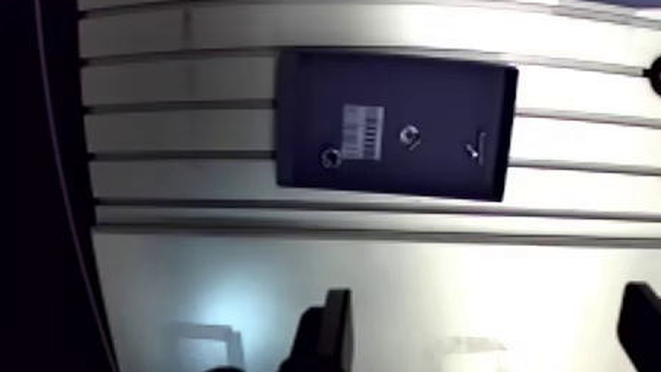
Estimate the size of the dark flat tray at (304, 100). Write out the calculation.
Physical size ~ 21.4 cm
Edges: (275, 115), (510, 132)
Apparent size = sqrt((510 - 275)**2 + (132 - 115)**2) = 236 px
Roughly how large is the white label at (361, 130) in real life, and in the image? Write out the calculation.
Physical size ~ 5.0 cm
Edges: (359, 159), (364, 106)
Apparent size = sqrt((364 - 359)**2 + (159 - 106)**2) = 53 px
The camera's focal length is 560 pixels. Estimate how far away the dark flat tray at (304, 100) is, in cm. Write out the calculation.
Distance from the camera = focal length * physical size / apparent size = 560 * 21.4 / 236 = 50.8 cm
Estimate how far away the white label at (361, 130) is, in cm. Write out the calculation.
Distance from the camera = focal length * physical size / apparent size = 560 * 5.0 / 53 = 52.8 cm
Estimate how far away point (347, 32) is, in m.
0.483
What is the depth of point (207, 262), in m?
0.549
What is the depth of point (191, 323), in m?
0.576
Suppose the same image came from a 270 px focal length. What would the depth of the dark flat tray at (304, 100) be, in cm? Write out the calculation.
Distance from the camera = focal length * physical size / apparent size = 270 * 21.4 / 236 = 24.5 cm
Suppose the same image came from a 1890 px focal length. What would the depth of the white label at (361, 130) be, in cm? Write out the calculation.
Distance from the camera = focal length * physical size / apparent size = 1890 * 5.0 / 53 = 178.3 cm
